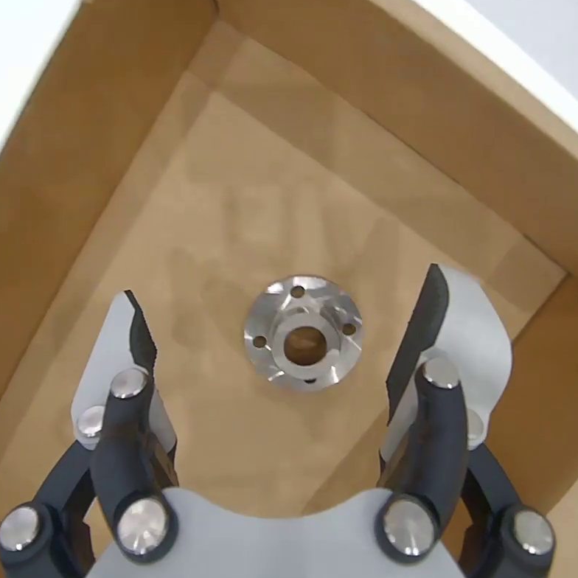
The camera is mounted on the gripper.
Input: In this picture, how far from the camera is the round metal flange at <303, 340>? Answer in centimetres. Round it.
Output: about 17 centimetres
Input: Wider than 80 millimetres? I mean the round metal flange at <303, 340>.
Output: no
